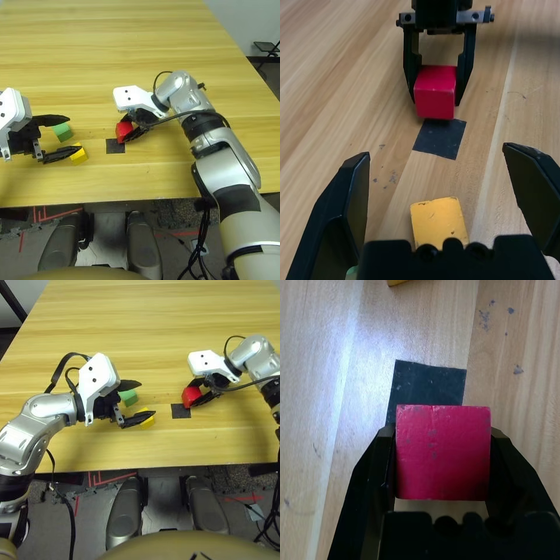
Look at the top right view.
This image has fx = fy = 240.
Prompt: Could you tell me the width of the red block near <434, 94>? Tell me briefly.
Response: roughly 4.3 centimeters

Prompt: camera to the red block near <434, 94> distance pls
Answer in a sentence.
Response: The red block near <434, 94> sits about 23.8 centimeters away.

